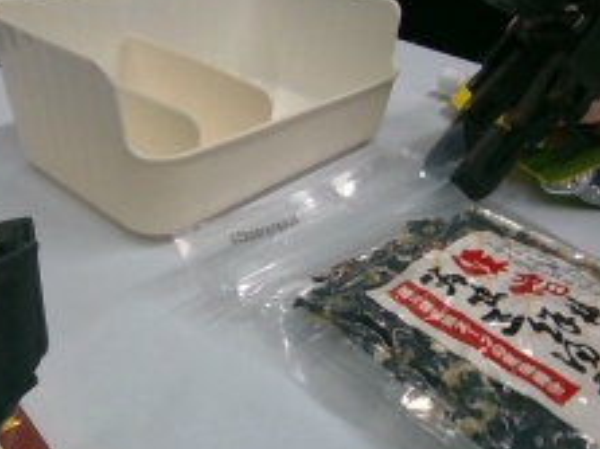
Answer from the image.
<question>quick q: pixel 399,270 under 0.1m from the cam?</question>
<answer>No.</answer>
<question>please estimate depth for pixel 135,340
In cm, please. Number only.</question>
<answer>23.4</answer>
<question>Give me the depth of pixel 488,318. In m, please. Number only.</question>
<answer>0.234</answer>
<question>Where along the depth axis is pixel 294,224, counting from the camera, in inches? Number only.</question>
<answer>12.6</answer>
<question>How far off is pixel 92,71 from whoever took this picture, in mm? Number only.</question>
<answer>245</answer>
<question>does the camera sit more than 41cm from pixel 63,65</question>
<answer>No.</answer>
